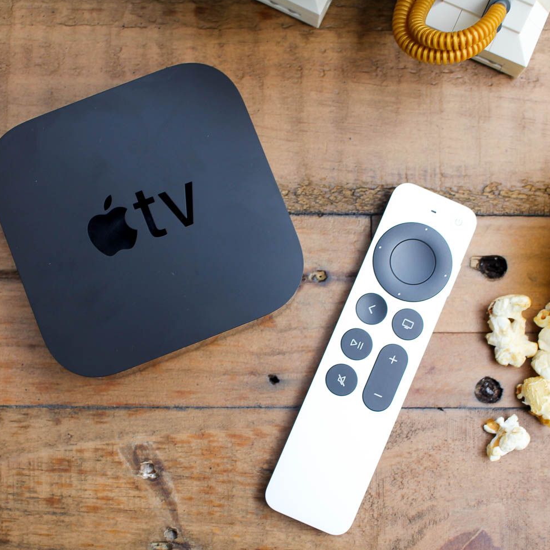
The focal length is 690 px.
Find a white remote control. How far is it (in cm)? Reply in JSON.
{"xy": [371, 358], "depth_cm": 26.0}
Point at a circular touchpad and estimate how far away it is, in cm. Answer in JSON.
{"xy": [412, 262], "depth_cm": 26.3}
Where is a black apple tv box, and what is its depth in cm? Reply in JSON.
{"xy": [145, 220], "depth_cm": 25.6}
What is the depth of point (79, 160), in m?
0.259
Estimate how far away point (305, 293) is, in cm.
26.8
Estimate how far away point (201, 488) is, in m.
0.265
